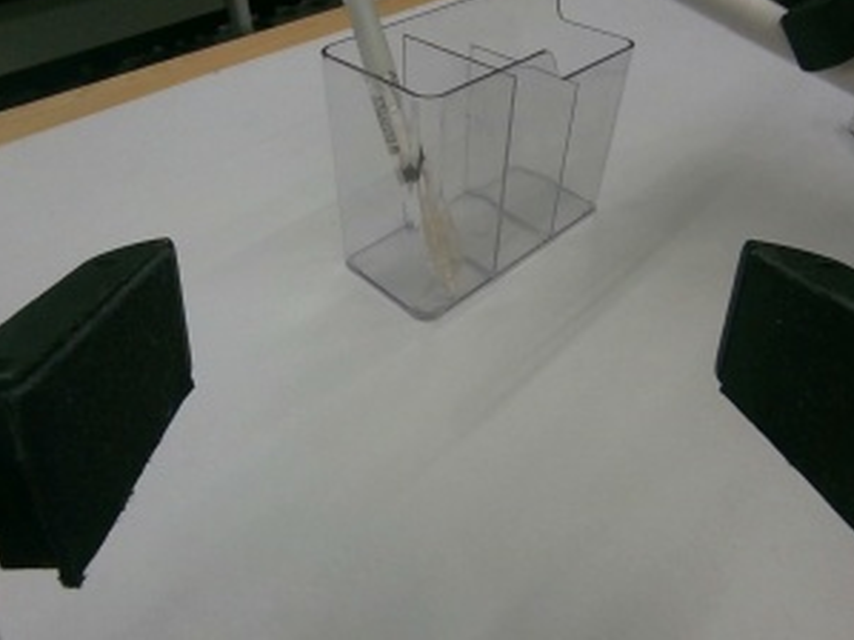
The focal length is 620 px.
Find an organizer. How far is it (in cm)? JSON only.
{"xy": [512, 72], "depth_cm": 21.6}
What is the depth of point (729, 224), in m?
0.313
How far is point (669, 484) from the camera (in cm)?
20.8
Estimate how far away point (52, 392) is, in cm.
6.4
